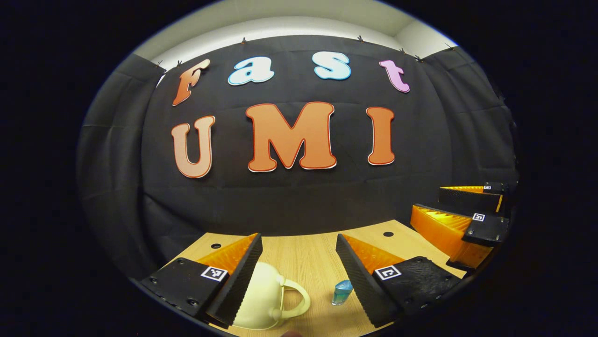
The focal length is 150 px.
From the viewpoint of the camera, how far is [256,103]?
567 mm

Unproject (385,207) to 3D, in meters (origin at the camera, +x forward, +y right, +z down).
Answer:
(0.652, 0.449, 0.215)

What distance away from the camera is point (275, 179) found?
618mm

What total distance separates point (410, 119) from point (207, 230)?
134.7cm

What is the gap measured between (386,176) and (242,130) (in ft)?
2.286

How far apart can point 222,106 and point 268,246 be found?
76.9cm

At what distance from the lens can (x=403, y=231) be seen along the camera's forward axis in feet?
1.731

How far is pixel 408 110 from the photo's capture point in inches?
23.15

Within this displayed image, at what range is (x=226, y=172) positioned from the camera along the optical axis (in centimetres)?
60.1

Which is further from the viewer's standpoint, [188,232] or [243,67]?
[188,232]

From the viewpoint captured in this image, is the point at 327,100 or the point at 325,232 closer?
the point at 327,100

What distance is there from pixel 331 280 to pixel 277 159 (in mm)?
559

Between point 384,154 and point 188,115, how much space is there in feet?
3.271

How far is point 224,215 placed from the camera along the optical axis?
0.647m

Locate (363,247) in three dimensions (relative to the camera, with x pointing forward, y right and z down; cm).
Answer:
(10.6, 5.8, 7.8)

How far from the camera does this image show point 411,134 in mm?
597

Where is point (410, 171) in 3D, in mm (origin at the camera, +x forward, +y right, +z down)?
(620, 587, 4)

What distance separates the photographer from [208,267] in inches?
2.50

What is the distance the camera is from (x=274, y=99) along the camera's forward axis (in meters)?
0.568

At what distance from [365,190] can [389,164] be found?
185 mm

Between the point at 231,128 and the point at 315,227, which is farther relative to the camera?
the point at 315,227
